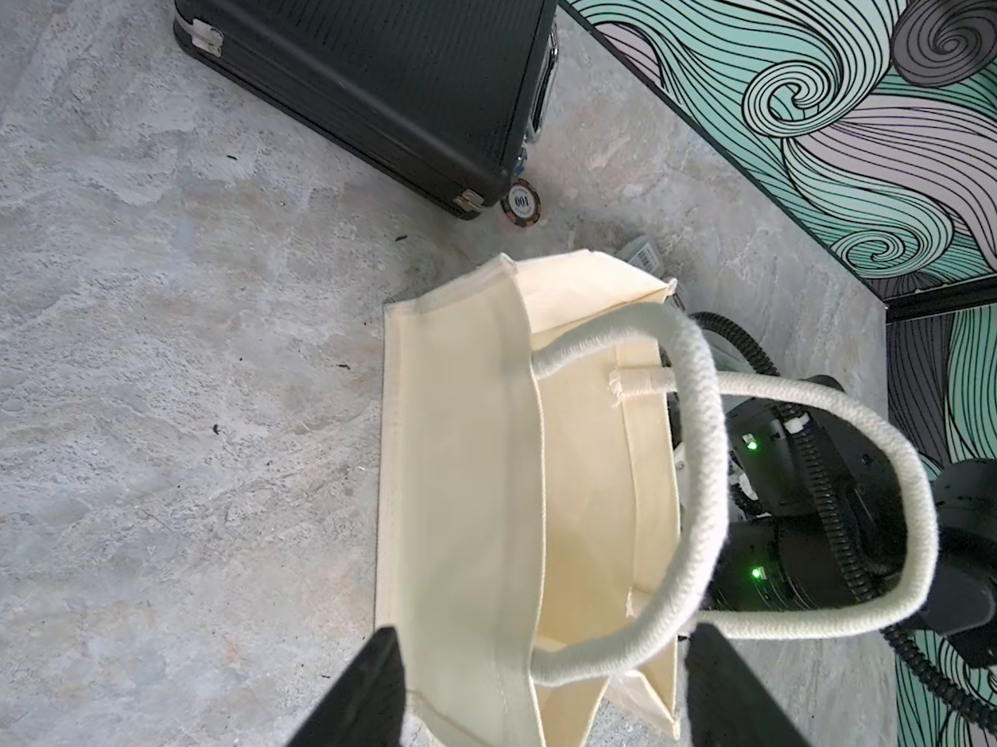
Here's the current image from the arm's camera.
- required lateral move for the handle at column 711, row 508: right
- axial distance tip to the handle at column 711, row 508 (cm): 4.4
